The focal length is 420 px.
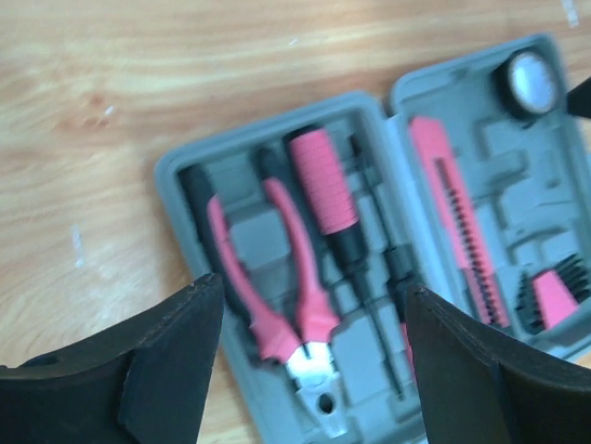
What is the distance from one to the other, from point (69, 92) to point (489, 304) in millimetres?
257

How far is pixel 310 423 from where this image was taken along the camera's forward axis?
23.1 centimetres

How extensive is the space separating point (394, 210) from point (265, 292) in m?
0.084

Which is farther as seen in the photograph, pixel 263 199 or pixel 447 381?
pixel 263 199

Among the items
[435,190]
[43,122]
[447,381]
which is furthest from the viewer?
[435,190]

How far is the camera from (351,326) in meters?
0.228

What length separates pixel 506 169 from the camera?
0.264 meters

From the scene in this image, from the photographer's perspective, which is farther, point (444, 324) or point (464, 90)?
point (464, 90)

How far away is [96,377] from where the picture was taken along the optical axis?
2.54 inches

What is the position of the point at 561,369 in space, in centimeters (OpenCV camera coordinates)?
(4.7, 2.6, 7.1)

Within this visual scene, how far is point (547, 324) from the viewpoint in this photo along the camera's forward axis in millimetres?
268

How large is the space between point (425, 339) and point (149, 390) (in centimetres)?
7.2

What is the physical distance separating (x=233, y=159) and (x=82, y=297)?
0.103m

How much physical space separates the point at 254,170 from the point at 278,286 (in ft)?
0.210

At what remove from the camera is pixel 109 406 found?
68 millimetres

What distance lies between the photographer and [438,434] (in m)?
0.101

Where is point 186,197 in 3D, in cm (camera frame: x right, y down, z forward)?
(-5.3, -1.2, 21.0)

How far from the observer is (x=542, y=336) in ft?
0.882

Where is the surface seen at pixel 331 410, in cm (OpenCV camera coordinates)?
(2.0, 10.4, 22.7)

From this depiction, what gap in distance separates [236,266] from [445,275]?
11.9cm

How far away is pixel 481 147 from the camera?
26.1 cm

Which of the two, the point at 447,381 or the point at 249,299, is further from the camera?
the point at 249,299

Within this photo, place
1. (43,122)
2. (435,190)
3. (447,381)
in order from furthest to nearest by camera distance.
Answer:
(435,190) > (43,122) > (447,381)
